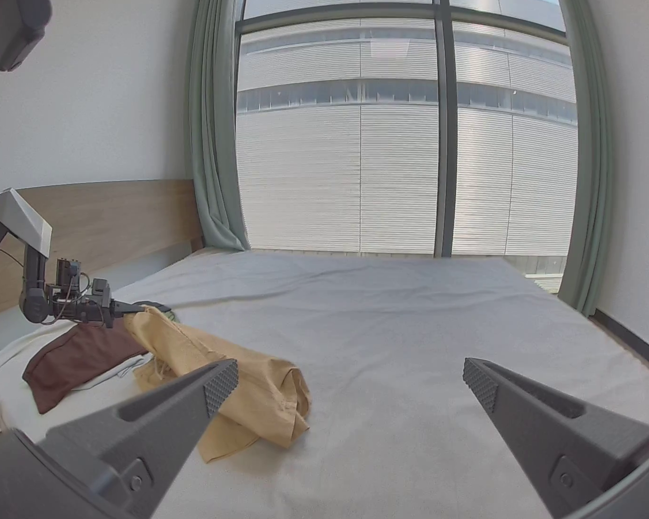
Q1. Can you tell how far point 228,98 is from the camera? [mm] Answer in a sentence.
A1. Point 228,98 lies at roughly 1306mm from the camera.

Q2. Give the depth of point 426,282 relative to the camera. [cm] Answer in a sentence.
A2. Seen from the camera, point 426,282 lies at a depth of 101.9cm.

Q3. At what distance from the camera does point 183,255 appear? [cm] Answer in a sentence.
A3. Looking through the camera, point 183,255 is about 147.2cm away.

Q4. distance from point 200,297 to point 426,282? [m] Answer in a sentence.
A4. Going straight from point 200,297 to point 426,282 covers 0.944m.

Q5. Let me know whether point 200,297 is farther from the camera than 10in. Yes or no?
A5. Yes.

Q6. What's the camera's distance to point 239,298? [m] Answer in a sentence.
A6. The range from the camera to point 239,298 is 0.920m.

